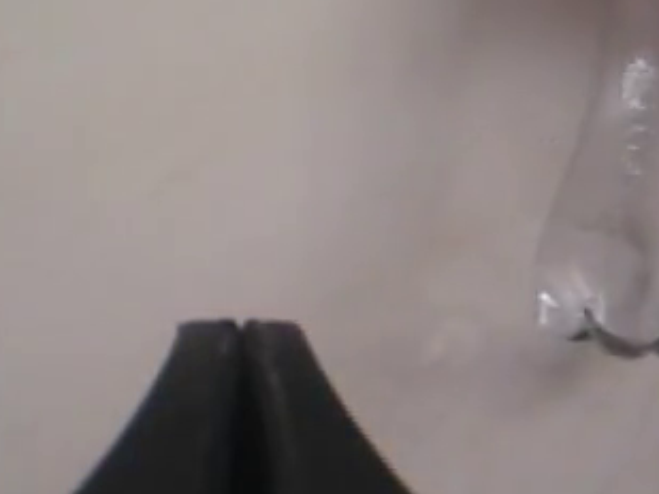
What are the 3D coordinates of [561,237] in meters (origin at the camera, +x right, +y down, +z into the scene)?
(0.066, -0.003, 0.311)

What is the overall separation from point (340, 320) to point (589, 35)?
121 mm

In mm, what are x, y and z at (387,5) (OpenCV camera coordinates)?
(19, -78, 333)

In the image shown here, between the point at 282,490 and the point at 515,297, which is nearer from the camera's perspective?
the point at 282,490

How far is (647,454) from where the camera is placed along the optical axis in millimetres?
342

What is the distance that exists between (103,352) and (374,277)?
87 millimetres

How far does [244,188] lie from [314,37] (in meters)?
0.054

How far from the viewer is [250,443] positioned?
3.89 inches

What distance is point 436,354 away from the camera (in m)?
0.335

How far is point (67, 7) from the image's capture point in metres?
0.323

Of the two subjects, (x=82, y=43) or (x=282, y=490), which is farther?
(x=82, y=43)

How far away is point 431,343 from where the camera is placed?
335 millimetres

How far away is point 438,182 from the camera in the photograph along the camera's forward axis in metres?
0.335

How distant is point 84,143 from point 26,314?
0.055 m

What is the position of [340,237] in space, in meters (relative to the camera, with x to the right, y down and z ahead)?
(0.003, -0.003, 0.332)

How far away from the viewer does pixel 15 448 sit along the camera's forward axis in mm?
322

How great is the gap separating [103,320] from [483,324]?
0.117 metres

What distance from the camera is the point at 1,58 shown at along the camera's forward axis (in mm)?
321

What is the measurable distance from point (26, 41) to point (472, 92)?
143mm

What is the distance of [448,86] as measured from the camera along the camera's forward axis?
335 millimetres

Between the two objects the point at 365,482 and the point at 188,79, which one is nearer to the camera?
the point at 365,482
